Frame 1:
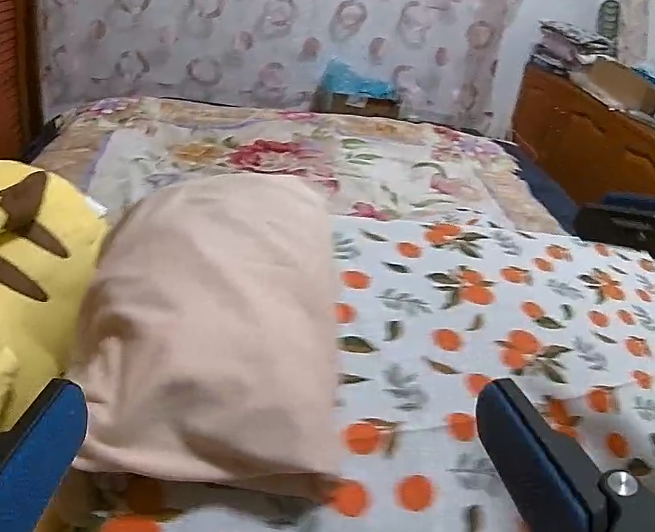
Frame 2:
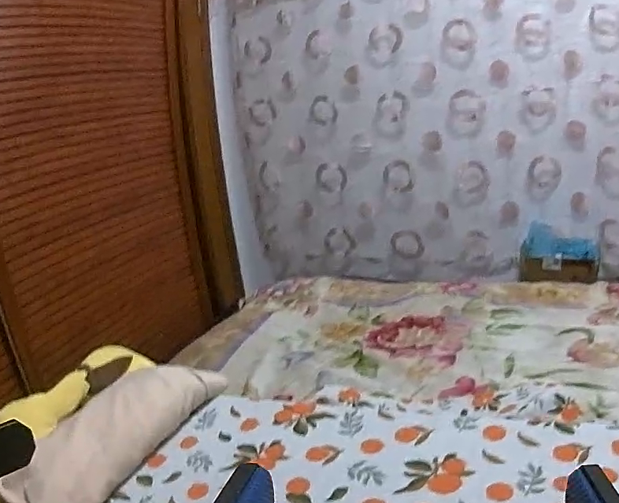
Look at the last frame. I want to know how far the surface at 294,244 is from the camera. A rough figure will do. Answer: around 241 cm
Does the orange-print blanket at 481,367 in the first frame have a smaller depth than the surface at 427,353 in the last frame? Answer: yes
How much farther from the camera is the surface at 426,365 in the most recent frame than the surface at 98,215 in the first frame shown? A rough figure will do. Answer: 52 cm
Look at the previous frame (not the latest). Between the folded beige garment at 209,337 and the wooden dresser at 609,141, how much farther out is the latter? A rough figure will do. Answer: around 137 cm
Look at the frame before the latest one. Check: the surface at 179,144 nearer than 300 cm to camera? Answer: yes
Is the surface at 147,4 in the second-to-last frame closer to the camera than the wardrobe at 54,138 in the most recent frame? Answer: no
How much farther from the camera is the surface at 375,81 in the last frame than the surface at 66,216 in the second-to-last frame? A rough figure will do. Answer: 159 cm
